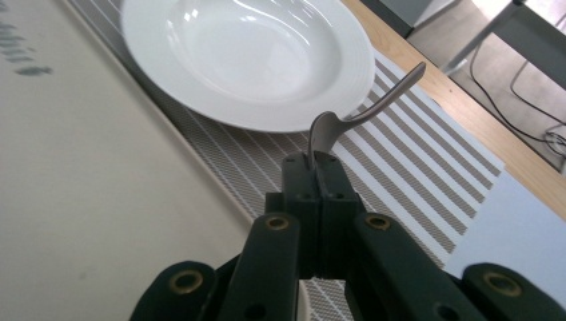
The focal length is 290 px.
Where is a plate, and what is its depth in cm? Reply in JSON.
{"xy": [246, 55], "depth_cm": 25.3}
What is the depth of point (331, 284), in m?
0.19
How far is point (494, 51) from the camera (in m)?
2.24
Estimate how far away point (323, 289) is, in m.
0.19
